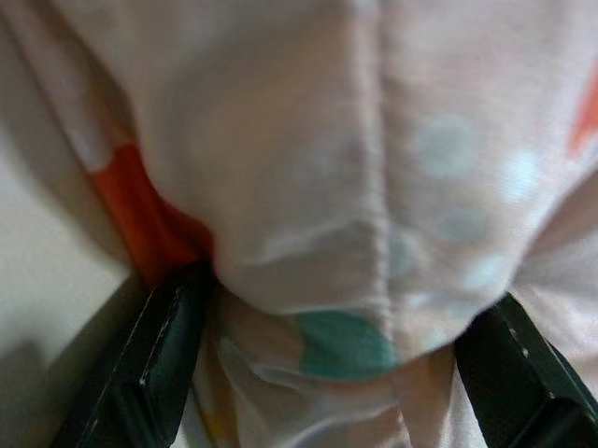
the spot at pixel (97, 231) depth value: 8 cm
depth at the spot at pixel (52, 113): 7 cm
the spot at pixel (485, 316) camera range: 8 cm
